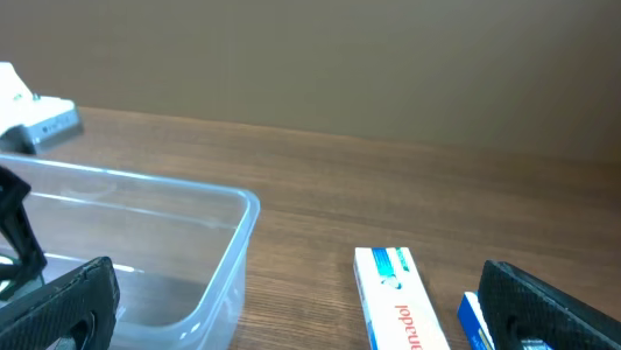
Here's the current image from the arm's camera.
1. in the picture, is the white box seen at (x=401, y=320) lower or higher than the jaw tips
Lower
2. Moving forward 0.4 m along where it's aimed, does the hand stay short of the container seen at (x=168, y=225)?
No
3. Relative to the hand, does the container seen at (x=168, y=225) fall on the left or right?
Left
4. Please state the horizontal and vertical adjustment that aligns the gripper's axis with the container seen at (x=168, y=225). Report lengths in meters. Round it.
0.11 m left / 0.12 m down
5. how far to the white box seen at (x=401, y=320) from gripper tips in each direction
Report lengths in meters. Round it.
0.07 m right / 0.17 m down / 0.13 m forward
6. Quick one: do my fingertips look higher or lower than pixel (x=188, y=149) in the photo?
Lower
